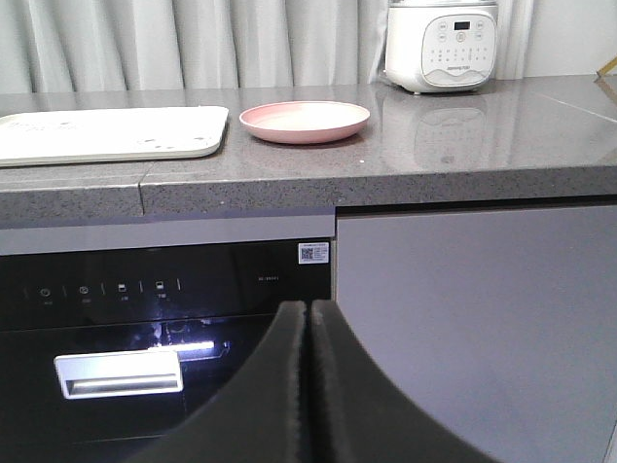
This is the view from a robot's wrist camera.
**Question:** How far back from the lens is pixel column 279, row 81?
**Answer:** 113.1 cm.

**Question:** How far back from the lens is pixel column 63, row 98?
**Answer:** 103.8 cm.

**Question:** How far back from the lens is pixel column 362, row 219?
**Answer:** 60.0 cm.

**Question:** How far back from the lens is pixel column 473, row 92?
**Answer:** 100.6 cm.

